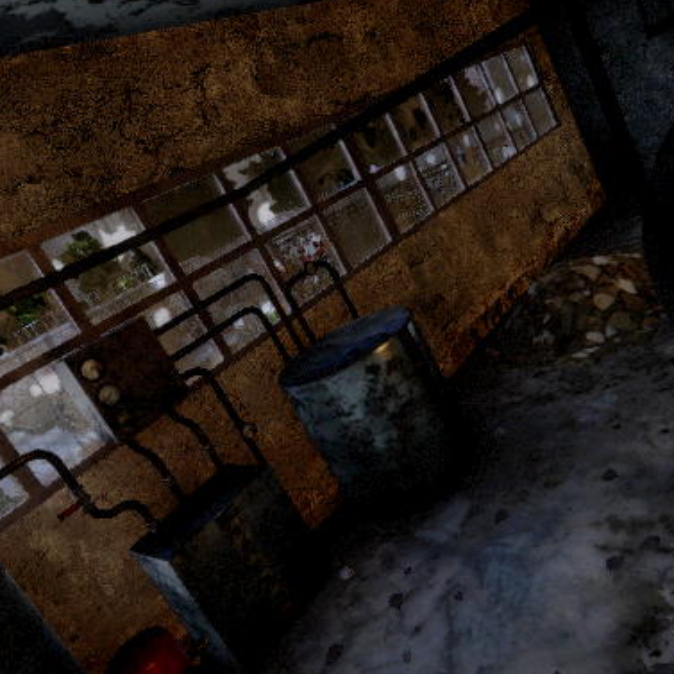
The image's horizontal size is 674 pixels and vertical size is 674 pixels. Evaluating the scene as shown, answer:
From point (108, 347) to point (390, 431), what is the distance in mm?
3320

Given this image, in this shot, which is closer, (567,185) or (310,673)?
(310,673)

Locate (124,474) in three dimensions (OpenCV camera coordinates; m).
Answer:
(-2.33, 1.52, 6.73)

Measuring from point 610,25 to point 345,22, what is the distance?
26.8 ft

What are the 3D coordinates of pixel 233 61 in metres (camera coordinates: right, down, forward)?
(-1.49, -4.07, 8.37)

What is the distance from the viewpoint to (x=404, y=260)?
10144 mm

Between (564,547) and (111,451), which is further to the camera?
(111,451)

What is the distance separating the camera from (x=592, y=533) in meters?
5.49

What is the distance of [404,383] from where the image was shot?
698 centimetres

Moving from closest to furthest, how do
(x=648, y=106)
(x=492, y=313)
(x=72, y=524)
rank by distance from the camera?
(x=72, y=524)
(x=492, y=313)
(x=648, y=106)

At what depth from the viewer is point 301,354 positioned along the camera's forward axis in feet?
27.1

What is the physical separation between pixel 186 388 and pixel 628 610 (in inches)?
195

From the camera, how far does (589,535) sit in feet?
18.0

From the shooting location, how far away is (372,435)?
23.0 ft

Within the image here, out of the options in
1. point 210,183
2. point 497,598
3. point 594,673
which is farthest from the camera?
point 210,183

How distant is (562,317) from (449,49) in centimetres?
664

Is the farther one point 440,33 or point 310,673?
point 440,33

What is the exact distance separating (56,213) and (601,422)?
6.87 m

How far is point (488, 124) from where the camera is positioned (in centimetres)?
2089

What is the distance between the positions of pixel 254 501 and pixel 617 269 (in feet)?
23.8

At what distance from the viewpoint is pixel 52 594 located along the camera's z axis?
617 cm

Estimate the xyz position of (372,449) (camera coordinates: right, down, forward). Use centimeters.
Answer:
(47, 136, 707)

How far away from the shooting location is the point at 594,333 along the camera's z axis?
29.2 ft
